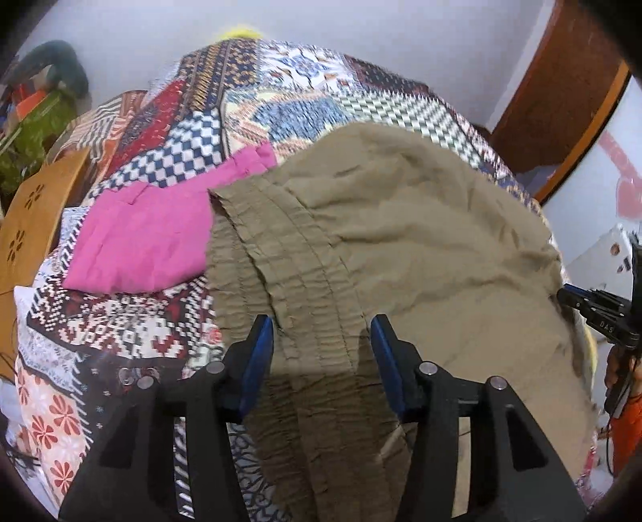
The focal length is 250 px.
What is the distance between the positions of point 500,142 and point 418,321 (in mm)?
2343

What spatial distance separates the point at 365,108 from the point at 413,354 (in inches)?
16.36

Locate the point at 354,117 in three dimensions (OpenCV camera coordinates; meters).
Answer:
(0.046, -0.199, 0.306)

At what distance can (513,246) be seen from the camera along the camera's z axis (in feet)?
0.69

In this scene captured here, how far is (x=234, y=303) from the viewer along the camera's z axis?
134 millimetres

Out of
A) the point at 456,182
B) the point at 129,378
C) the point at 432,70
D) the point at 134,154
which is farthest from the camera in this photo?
the point at 432,70

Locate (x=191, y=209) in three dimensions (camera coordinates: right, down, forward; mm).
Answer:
(-134, -50, 225)

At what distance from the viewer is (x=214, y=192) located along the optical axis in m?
0.18

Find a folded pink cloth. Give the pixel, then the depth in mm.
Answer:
(145,237), 195 mm

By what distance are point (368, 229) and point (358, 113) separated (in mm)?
287

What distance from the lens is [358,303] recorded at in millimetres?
138

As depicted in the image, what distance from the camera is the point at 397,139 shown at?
8.22 inches

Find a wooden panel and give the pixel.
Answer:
(31, 224)

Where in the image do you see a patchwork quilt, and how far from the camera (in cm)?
[180,133], 27.4 cm

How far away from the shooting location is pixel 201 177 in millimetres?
271

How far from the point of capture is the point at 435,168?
8.47 inches

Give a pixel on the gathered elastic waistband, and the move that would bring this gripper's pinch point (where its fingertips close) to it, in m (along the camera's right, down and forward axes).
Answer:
(304, 281), offset (-0.010, -0.022, 0.009)

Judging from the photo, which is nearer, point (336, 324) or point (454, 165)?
point (336, 324)

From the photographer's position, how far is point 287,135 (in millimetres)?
277

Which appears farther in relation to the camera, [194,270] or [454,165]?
[454,165]

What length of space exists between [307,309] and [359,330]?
0.03m
